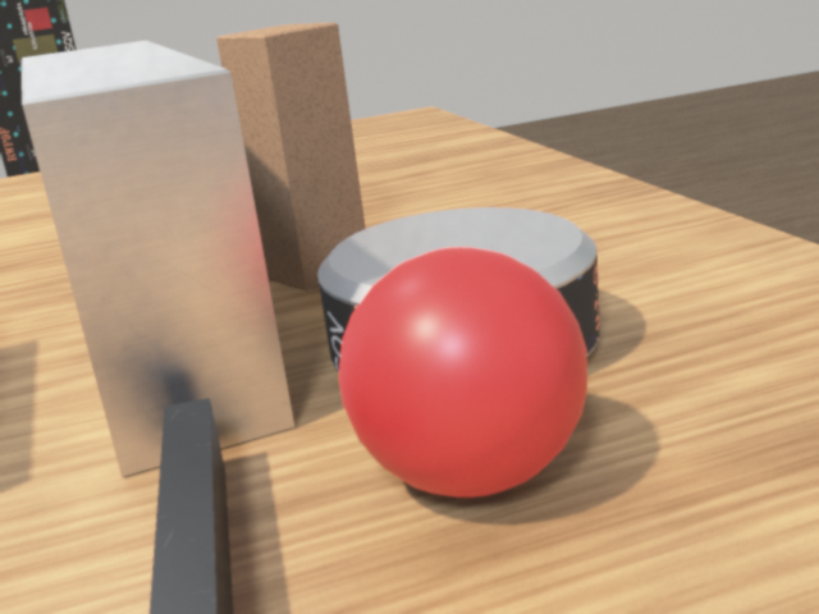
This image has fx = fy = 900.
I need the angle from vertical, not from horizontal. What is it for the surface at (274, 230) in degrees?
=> Approximately 0 deg
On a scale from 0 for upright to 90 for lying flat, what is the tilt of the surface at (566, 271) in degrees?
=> Approximately 44 deg
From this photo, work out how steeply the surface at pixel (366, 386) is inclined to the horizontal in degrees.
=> Approximately 77 deg
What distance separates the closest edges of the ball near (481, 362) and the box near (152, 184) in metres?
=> Approximately 0.029m
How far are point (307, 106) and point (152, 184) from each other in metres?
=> Approximately 0.131m
